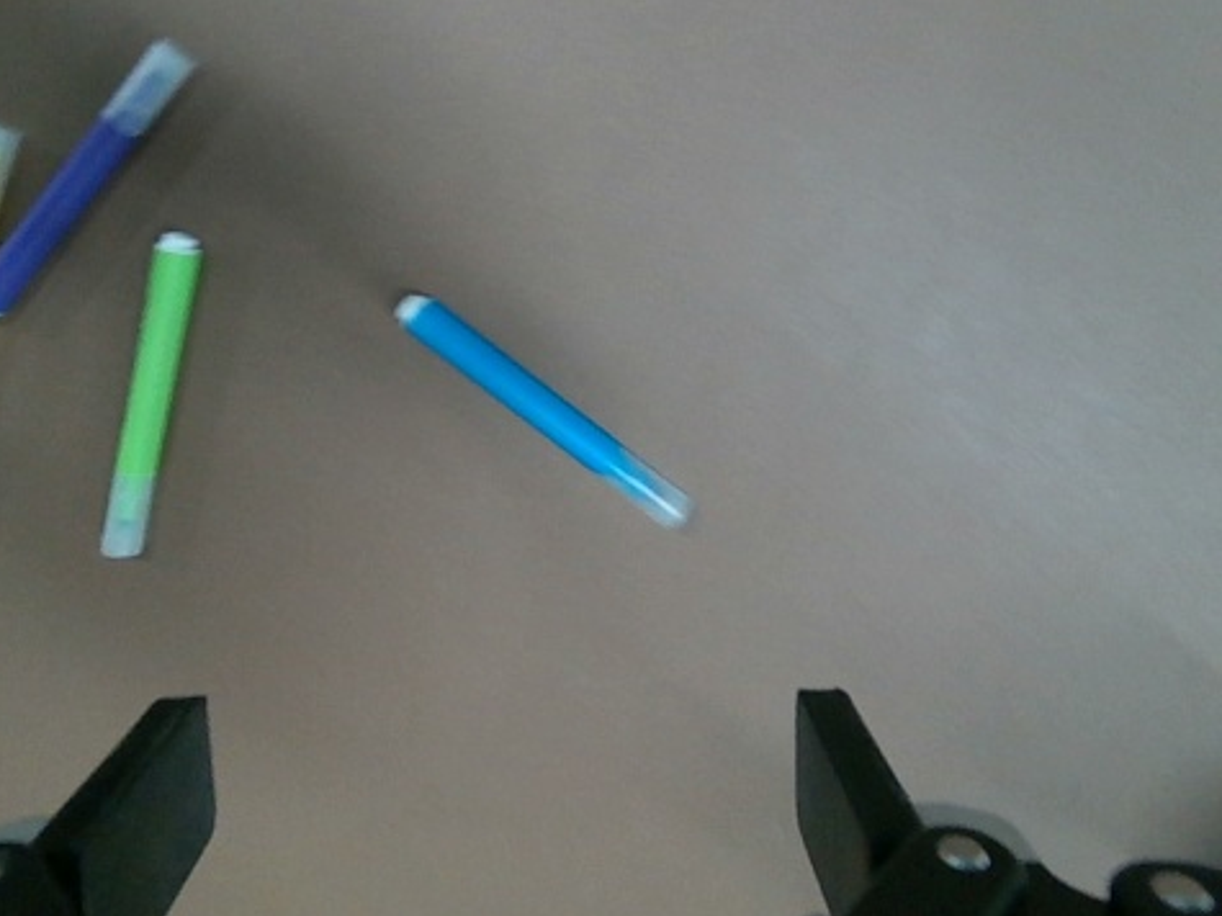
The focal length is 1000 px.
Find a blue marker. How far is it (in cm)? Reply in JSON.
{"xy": [428, 320], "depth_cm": 37.0}
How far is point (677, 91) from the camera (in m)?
0.36
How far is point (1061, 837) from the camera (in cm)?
39.8
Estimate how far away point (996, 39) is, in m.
0.35
